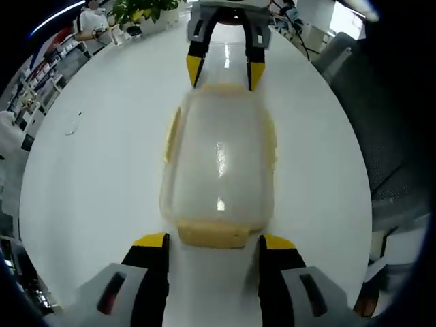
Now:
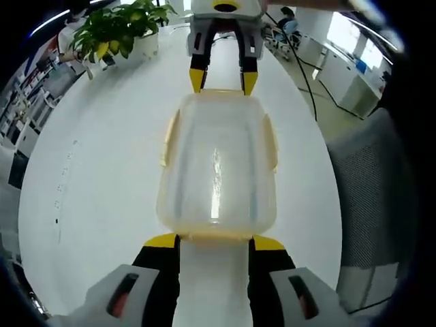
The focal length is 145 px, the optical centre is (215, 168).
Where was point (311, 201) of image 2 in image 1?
[303, 75]
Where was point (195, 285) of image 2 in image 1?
[219, 98]
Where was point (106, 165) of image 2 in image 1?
[147, 63]
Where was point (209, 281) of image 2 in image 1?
[232, 95]
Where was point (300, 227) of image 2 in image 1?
[298, 82]
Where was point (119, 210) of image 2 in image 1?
[157, 74]
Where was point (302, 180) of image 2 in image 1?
[292, 65]
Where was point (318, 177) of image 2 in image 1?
[305, 68]
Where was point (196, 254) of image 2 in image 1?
[220, 81]
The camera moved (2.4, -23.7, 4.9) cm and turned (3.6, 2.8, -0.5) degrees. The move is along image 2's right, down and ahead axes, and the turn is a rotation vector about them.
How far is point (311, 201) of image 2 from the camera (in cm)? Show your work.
In image 1: (303, 75)
Lens distortion: too large to triangulate
Depth ≈ 19.0 cm
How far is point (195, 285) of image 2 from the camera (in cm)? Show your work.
In image 1: (219, 98)
Lens distortion: too large to triangulate
Depth ≈ 14.1 cm
